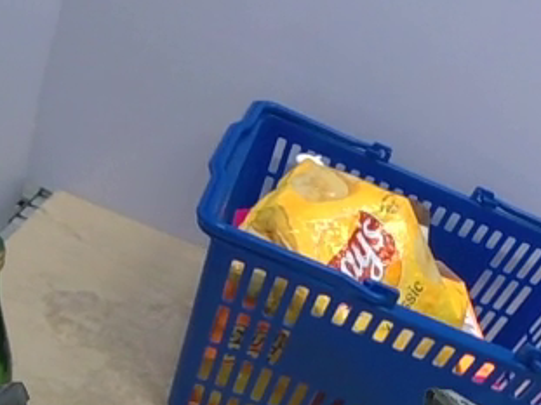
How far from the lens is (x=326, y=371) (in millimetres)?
505

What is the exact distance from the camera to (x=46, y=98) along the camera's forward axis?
764 mm

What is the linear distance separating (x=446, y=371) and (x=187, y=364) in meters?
0.200

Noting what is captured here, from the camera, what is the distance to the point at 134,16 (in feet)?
2.346

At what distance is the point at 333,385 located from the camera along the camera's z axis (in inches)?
20.11

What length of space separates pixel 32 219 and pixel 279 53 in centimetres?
31.5

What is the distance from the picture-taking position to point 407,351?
483 millimetres

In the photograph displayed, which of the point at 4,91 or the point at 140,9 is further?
the point at 140,9

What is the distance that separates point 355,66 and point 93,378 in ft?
1.296

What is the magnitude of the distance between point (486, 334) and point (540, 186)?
0.564 feet

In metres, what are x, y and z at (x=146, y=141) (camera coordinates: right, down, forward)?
(-0.138, -0.066, 0.769)

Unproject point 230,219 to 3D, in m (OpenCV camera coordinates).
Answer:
(-0.035, 0.016, 0.596)

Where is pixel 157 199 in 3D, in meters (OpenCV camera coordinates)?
(-0.132, -0.003, 0.796)

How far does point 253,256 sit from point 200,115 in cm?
32.5

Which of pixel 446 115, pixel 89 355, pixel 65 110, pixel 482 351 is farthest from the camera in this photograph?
pixel 65 110

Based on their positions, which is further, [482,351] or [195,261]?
[195,261]

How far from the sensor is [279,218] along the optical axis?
52.5 cm

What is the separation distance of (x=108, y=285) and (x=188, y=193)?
15.7 cm

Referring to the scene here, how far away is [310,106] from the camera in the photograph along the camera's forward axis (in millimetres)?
727

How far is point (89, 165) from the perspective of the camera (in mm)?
792

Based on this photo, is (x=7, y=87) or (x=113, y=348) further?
(x=7, y=87)

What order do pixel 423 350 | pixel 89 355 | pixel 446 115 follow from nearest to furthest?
pixel 423 350
pixel 89 355
pixel 446 115

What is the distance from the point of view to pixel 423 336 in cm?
47.3
